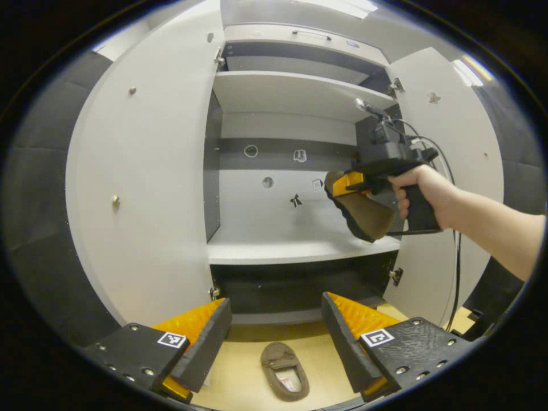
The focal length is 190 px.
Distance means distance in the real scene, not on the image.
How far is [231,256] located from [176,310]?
17.8cm

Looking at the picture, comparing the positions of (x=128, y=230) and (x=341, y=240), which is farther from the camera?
(x=341, y=240)

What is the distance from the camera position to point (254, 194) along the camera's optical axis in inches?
22.30

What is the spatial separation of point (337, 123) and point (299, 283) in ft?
2.139

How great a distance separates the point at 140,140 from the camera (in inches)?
4.44

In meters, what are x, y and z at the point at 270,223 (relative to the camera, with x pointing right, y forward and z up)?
(-0.012, 0.583, -0.066)

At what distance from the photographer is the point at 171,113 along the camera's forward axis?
0.519 feet

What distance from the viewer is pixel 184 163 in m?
0.217

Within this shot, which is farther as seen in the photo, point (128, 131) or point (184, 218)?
point (184, 218)

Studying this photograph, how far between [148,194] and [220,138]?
0.466m

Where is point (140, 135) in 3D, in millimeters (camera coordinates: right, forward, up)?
(-111, 112, 68)

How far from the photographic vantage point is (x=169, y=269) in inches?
6.61

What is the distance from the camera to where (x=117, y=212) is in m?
0.093

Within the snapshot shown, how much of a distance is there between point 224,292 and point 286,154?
0.525 metres

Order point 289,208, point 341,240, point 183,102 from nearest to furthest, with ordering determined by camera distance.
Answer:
point 183,102
point 341,240
point 289,208

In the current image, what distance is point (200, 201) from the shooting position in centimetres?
28.9

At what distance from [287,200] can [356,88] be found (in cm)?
44.9

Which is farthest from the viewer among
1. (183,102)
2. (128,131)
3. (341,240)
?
(341,240)

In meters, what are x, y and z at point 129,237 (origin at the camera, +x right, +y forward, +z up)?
(-0.110, 0.106, -0.028)

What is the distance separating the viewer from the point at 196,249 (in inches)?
10.36

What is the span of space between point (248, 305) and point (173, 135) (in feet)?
1.567

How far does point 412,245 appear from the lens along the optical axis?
34.6cm
